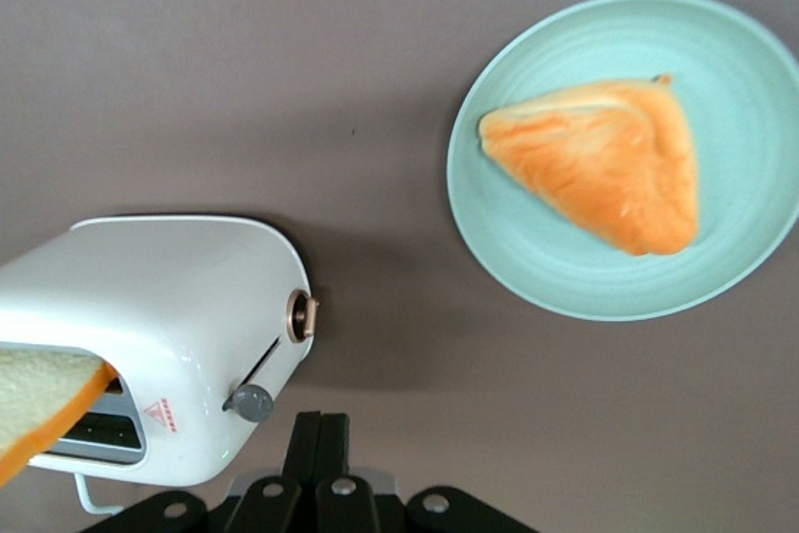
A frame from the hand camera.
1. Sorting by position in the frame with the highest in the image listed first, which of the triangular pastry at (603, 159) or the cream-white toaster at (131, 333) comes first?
The triangular pastry
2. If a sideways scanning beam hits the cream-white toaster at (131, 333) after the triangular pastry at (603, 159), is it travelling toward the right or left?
Left
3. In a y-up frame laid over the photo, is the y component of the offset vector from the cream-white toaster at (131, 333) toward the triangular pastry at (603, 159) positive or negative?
Positive
